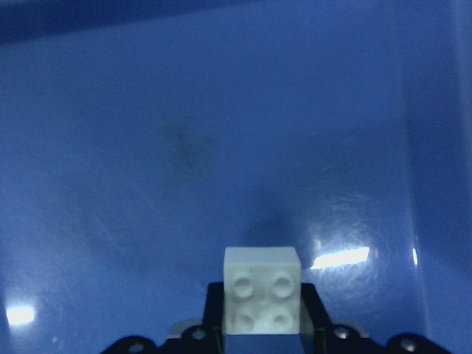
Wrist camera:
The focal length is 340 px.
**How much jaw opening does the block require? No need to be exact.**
About 1in.

